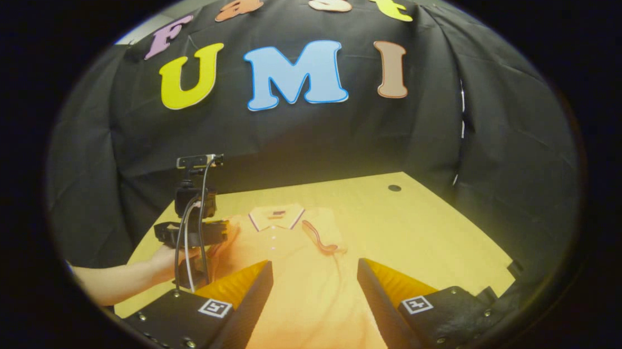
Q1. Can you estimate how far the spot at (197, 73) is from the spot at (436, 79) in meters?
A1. 0.986m

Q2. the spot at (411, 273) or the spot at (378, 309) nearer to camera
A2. the spot at (378, 309)

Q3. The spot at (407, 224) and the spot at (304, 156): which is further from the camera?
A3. the spot at (304, 156)

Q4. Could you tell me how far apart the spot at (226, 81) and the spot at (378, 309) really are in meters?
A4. 0.741m

